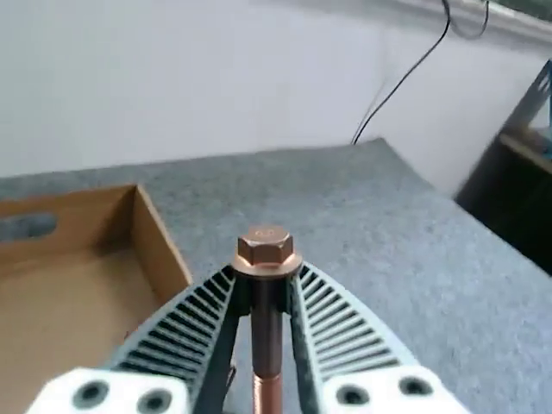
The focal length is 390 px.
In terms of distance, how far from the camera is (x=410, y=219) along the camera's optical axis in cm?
56.5

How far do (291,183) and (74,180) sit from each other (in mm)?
273

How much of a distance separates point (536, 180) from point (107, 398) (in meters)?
1.440

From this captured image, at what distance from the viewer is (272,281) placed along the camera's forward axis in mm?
113

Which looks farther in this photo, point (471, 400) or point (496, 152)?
point (496, 152)

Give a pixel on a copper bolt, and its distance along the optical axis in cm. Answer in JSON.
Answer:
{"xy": [268, 248], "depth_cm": 11.2}

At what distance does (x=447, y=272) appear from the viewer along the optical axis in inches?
19.22

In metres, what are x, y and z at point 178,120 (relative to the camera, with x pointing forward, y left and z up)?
(0.470, 0.118, 0.105)

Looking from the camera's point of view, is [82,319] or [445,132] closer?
[82,319]

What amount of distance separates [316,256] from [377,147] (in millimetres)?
380

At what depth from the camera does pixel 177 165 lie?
502 millimetres

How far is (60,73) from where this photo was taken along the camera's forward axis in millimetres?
365

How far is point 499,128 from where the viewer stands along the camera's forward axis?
1.074 m

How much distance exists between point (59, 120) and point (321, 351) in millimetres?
398

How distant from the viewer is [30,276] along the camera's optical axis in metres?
0.314

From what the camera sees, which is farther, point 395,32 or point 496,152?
point 496,152

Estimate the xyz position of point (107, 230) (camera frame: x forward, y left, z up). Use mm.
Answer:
(348, 150, -21)

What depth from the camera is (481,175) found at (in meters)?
1.226
